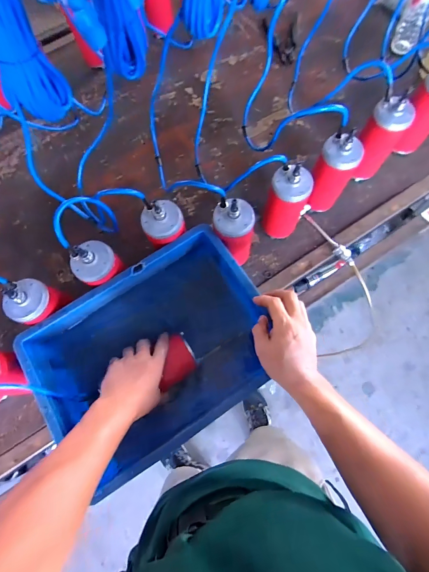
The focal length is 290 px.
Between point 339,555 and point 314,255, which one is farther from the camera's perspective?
point 314,255

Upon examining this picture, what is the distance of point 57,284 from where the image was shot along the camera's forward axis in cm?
67.3

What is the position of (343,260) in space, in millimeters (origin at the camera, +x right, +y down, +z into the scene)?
(287, -58, 651)

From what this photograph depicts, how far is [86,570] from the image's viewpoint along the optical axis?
3.739 feet

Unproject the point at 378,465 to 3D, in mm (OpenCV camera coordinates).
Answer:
(197, 215, 350)

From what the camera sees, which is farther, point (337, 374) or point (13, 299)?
point (337, 374)

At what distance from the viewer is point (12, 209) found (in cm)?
75.3

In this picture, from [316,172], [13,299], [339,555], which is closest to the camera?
[339,555]

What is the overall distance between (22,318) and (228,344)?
1.192ft

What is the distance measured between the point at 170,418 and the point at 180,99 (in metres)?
0.81

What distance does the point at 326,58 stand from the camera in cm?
85.1

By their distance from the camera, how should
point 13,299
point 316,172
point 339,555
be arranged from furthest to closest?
1. point 316,172
2. point 13,299
3. point 339,555

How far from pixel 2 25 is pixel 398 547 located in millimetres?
706

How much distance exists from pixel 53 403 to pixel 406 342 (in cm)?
141.6

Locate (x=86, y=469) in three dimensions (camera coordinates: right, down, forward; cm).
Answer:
(-15.2, 21.8, 34.8)

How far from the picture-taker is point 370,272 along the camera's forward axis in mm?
1459

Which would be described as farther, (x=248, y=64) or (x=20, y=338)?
(x=248, y=64)

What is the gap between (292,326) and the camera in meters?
0.43

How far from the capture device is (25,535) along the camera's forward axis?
0.891 feet

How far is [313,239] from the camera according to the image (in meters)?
0.69

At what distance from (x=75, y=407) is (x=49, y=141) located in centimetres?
70.1

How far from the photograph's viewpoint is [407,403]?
4.241ft

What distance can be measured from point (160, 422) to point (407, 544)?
382mm
